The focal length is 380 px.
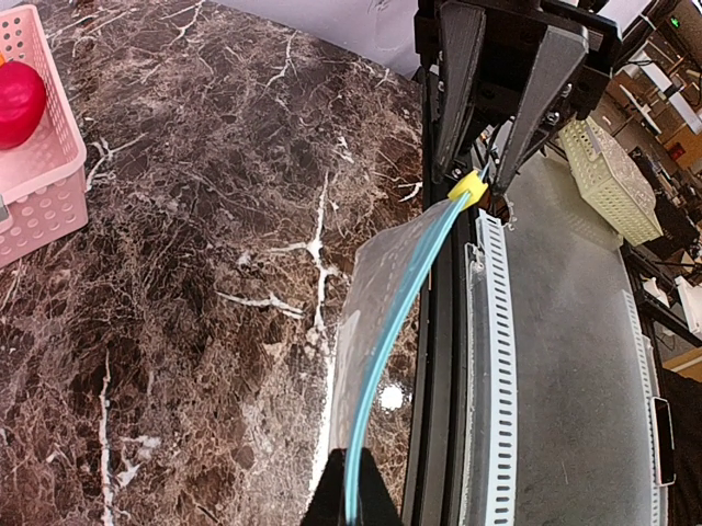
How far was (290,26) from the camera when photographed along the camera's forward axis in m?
0.569

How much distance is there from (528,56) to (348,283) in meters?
0.237

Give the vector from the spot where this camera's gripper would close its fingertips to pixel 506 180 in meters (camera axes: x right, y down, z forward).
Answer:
(0.060, -0.086, 0.039)

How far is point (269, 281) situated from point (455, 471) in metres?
0.230

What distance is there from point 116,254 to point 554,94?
0.991 ft

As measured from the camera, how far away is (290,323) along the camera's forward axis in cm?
29.4

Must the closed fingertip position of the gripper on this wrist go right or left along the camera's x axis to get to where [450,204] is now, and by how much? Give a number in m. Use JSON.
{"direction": "right", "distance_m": 0.033}

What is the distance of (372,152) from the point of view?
17.37 inches

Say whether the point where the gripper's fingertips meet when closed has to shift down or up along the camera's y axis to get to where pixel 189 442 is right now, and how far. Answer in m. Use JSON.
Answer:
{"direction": "down", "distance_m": 0.066}

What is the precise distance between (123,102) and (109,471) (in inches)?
13.87

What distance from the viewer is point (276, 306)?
29.7 centimetres

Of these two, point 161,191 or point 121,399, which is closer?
point 121,399

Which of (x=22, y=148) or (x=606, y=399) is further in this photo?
(x=606, y=399)

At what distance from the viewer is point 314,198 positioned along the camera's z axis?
368 mm

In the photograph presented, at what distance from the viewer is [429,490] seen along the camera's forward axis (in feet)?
0.871

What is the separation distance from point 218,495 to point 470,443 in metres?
0.216

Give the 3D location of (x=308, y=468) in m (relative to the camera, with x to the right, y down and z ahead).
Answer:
(-0.024, 0.146, 0.243)

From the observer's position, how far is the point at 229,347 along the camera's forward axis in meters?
0.265

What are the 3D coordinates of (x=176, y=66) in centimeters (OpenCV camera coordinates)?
(-20.4, -24.5, 38.9)

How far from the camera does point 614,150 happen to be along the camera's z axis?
0.629m

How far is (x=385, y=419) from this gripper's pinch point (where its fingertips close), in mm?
207

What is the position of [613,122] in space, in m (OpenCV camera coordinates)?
(3.145, -1.649, 3.345)

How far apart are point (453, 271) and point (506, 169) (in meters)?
0.281

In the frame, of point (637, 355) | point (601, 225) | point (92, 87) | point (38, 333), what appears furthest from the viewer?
point (601, 225)

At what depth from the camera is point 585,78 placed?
0.487 ft

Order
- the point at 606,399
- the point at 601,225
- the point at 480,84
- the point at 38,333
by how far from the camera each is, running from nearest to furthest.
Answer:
the point at 480,84, the point at 38,333, the point at 606,399, the point at 601,225

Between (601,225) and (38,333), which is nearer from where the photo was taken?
(38,333)
